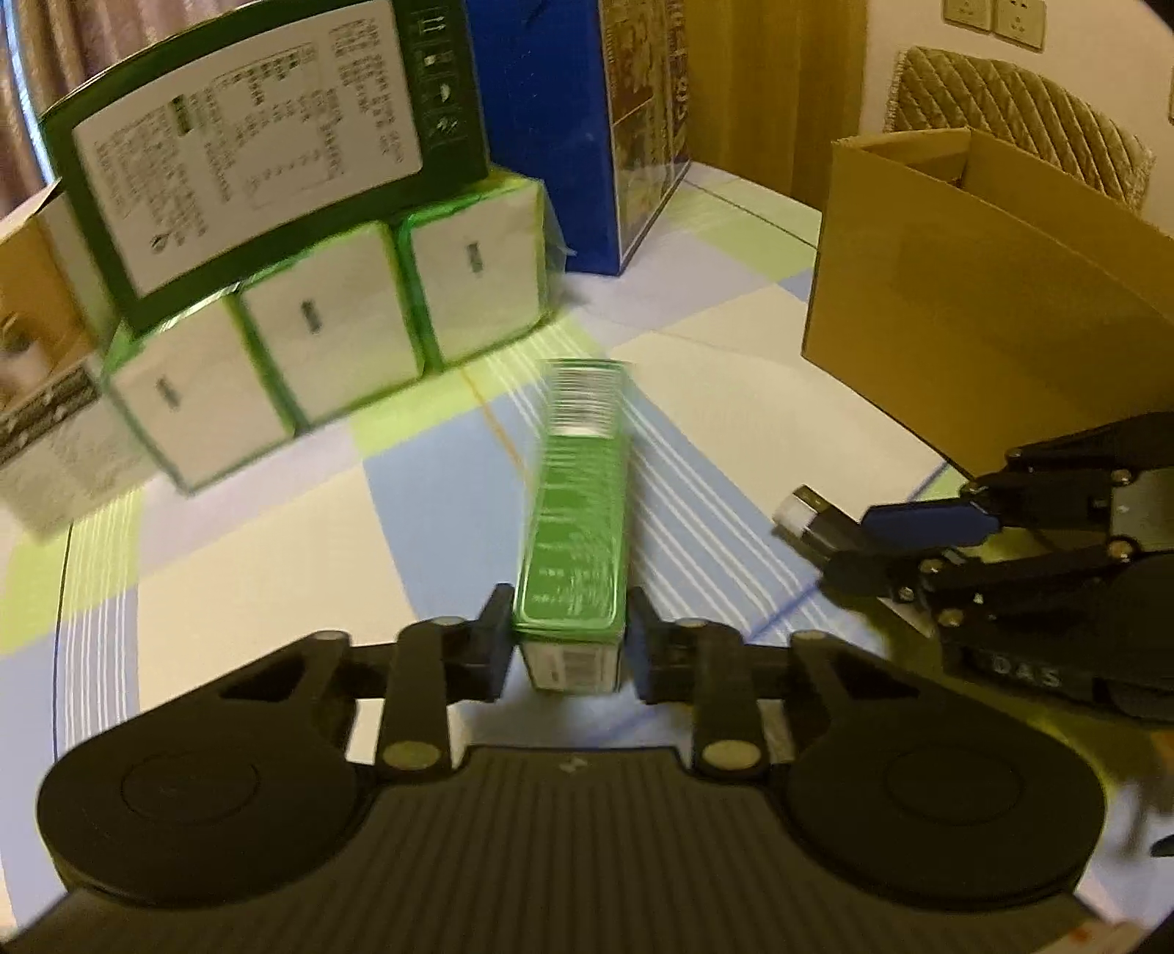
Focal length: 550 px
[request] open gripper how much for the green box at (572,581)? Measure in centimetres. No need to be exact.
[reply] approximately 3cm
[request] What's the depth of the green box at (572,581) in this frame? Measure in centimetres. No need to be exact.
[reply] approximately 14cm
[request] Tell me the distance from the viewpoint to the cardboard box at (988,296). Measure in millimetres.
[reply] approximately 174mm
